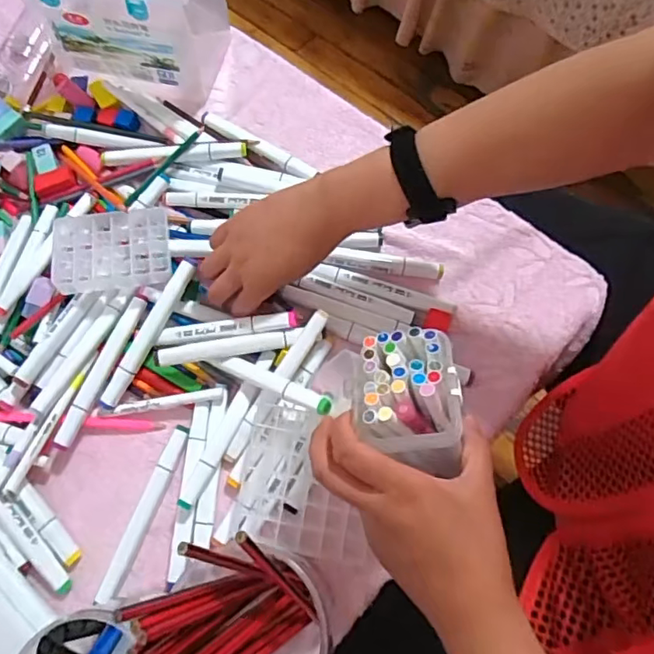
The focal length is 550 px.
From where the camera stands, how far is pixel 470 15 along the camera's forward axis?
1.02 metres

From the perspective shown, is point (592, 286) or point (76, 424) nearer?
point (76, 424)

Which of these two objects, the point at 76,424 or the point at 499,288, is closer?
the point at 76,424

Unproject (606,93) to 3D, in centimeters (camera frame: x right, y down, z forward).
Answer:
(16.7, -14.0, 33.4)

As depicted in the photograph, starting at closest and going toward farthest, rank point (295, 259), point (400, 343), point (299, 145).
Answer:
point (400, 343)
point (295, 259)
point (299, 145)

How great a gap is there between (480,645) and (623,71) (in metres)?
0.34

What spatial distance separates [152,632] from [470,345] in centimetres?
34.8

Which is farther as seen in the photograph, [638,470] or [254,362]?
[254,362]

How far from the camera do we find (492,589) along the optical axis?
0.34 m

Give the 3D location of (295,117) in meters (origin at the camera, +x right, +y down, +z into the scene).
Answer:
(-0.037, -0.238, 0.606)

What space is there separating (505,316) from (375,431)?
22.3 cm

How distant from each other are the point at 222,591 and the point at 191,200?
36.1cm

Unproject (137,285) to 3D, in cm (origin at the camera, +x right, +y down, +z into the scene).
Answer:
(-18.1, -4.0, 51.2)

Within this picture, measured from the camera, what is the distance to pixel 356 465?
367mm

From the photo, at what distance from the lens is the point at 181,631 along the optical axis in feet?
1.07

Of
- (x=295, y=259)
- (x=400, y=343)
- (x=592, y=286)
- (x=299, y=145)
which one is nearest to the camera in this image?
(x=400, y=343)

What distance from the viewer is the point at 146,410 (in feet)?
1.63

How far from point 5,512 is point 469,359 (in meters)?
0.42

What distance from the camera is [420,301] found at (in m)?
0.53

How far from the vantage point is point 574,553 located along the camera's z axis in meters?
0.45

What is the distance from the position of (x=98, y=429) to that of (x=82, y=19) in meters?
0.41

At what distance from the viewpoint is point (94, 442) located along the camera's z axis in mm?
499

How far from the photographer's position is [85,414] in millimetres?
484
